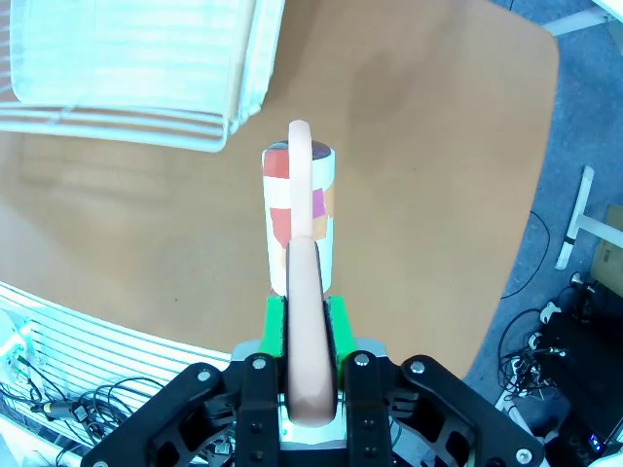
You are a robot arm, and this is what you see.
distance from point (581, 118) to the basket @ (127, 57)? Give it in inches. about 62.6in
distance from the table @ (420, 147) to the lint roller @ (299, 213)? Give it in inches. about 11.8in
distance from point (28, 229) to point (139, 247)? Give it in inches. about 9.3in
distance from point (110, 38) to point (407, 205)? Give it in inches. about 18.9in
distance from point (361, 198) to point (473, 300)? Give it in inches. about 8.9in
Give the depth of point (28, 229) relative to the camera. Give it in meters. about 0.462m
